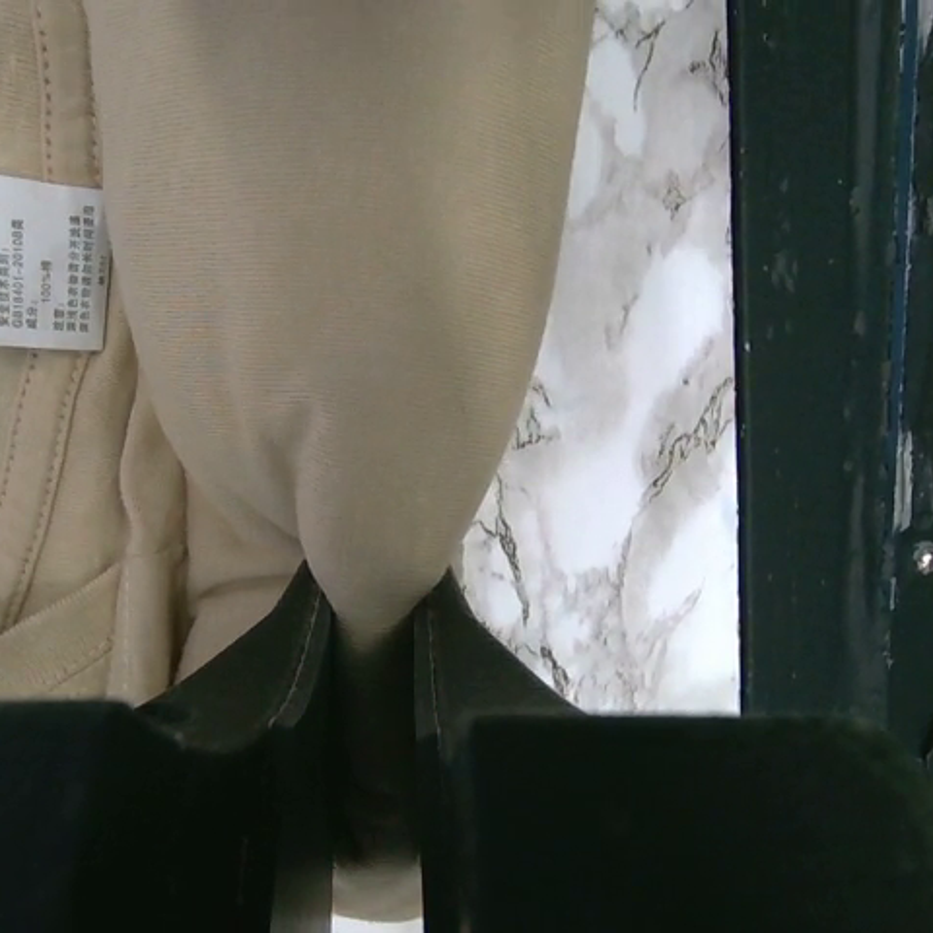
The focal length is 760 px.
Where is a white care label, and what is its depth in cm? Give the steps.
Pixel: (18, 243)
Edges: (13, 347), (21, 180)
Size in pixels = sqrt((21 - 13)^2 + (347 - 180)^2) = 167 px
Physical size: about 3.1 cm
Distance from the camera = focal length * physical size / size in pixels = 760 * 3.1 / 167 = 14.1 cm
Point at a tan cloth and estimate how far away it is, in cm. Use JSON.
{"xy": [333, 175], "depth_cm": 10.6}
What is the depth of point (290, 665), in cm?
9.0
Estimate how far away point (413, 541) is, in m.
0.113
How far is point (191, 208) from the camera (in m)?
0.116
